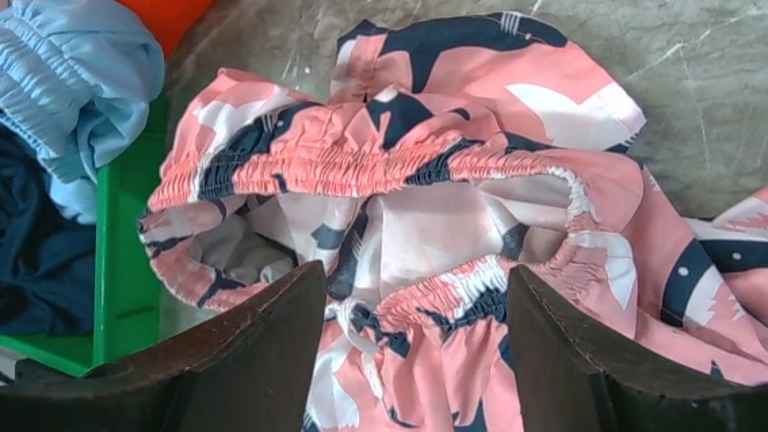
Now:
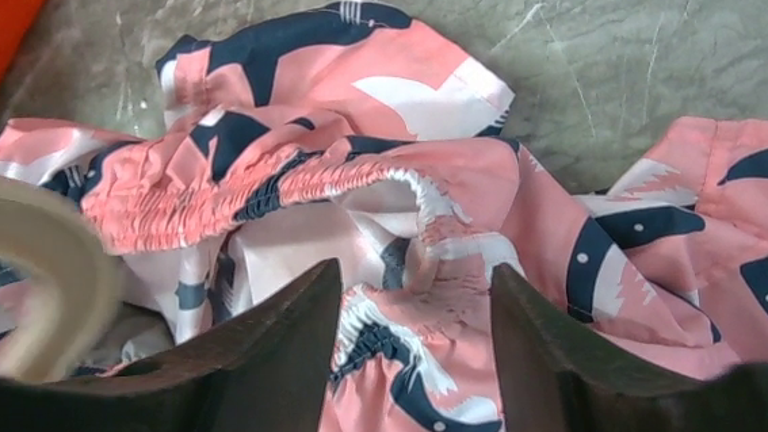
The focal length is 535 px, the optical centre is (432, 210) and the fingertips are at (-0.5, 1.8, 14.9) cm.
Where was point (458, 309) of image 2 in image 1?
[577, 289]
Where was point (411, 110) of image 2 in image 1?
[552, 118]
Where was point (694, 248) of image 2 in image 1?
out of view
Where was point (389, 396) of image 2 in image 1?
[496, 351]
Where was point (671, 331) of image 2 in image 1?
[752, 348]
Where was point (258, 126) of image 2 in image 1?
[425, 110]
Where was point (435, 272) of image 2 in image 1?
[571, 255]
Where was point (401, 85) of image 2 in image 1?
[548, 95]
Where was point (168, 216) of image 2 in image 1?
[344, 169]
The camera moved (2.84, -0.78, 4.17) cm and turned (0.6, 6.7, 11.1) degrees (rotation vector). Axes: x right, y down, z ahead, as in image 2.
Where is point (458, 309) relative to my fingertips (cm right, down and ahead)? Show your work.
In image 1: (577, 289)
Lens distortion: small
With the camera's turn undone = (577, 289) rotated by (-0.6, -6.7, -11.1) degrees = (525, 270)
Disparity in x = 525 − 458 = 67 px
Pixels from centre = 525 − 432 = 93 px
Depth = (focal length × move right − pixels from centre × move ahead) ÷ disparity = (535 × 2.84 − 93 × 4.17) ÷ 67 = (1519.4 − 387.81) ÷ 67 = 1131.59 ÷ 67 = 16.9 cm
Right of the camera = (x − centre x) × depth ÷ focal length = (458 − 432) × 16.9 ÷ 535 = 0.8 cm
Down from the camera = (y − centre y) × depth ÷ focal length = (309 − 210) × 16.9 ÷ 535 = 3.1 cm
From the fingertips = (right, down, depth) − fingertips = (0.8, 3.1, 16.9) − (-0.5, 1.8, 14.9) = (1.3, 1.3, 2.0) cm
Between the fingers? no
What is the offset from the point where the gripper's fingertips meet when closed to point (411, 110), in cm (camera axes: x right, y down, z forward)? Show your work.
In image 1: (552, 118)
Lens distortion: small
With the camera's turn undone = (552, 118) rotated by (-0.6, -6.7, -11.1) degrees = (469, 110)
Disparity in x = 469 − 411 = 58 px
Pixels from centre = 469 − 432 = 37 px
Depth = (focal length × move right − pixels from centre × move ahead) ÷ disparity = (535 × 2.84 − 37 × 4.17) ÷ 58 = (1519.4 − 154.29) ÷ 58 = 1365.11 ÷ 58 = 23.5 cm
Right of the camera = (x − centre x) × depth ÷ focal length = (411 − 432) × 23.5 ÷ 535 = -0.9 cm
Down from the camera = (y − centre y) × depth ÷ focal length = (110 − 210) × 23.5 ÷ 535 = -4.4 cm
From the fingertips = (right, down, depth) − fingertips = (-0.9, -4.4, 23.5) − (-0.5, 1.8, 14.9) = (-0.4, -6.2, 8.6) cm
Between the fingers? no
